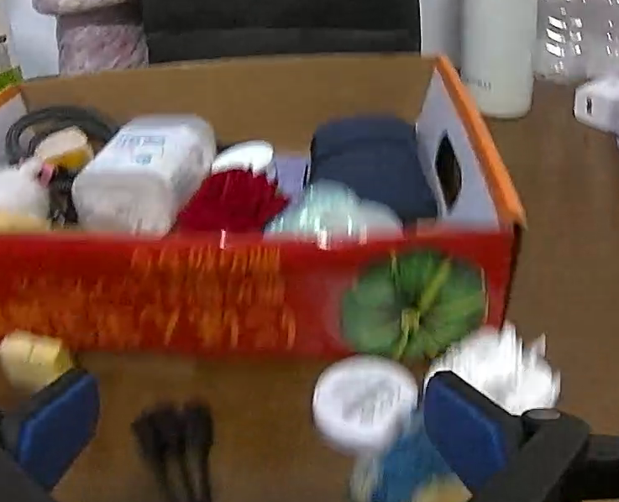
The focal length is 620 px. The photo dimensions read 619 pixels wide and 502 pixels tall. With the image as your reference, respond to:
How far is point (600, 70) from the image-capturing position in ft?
1.804

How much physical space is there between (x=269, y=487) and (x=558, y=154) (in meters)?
0.332

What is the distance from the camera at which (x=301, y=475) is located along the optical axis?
0.712 ft

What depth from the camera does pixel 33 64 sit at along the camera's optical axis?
2.342 ft

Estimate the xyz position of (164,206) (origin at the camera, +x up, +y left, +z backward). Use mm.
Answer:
(25, 82, -347)

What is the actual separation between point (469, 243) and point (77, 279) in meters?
0.153

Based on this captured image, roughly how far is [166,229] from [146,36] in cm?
29.0

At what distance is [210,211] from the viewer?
339 mm

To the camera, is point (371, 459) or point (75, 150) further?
point (75, 150)

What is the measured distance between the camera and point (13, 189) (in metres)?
0.331

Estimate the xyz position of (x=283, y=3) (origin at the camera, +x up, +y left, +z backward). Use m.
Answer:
(0.215, 0.020, -0.517)

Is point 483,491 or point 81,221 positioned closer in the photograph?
point 483,491

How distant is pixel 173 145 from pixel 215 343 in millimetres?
154

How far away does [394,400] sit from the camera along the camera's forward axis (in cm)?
23.3

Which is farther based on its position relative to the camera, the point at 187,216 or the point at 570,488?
the point at 187,216

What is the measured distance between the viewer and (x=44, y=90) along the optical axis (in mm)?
433

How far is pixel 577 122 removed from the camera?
0.481m

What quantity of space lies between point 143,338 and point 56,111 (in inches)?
9.77

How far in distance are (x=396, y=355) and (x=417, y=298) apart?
31 mm

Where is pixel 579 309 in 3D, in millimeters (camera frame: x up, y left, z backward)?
(-29, -133, -286)

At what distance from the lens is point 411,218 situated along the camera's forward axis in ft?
1.015

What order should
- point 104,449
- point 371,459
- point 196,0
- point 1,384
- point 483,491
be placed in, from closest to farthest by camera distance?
point 483,491 → point 371,459 → point 104,449 → point 1,384 → point 196,0

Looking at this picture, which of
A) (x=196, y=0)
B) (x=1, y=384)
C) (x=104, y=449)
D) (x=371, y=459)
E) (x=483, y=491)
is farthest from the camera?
(x=196, y=0)
